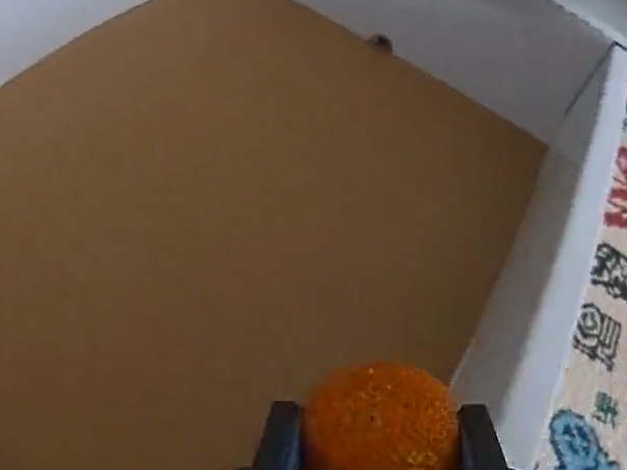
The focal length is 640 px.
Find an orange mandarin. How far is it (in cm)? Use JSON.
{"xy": [381, 440], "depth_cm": 10.8}
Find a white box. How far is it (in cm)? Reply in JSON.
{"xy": [578, 183], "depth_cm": 26.4}
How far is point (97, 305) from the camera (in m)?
0.255
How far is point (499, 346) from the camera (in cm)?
23.2
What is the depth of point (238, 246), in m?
0.301
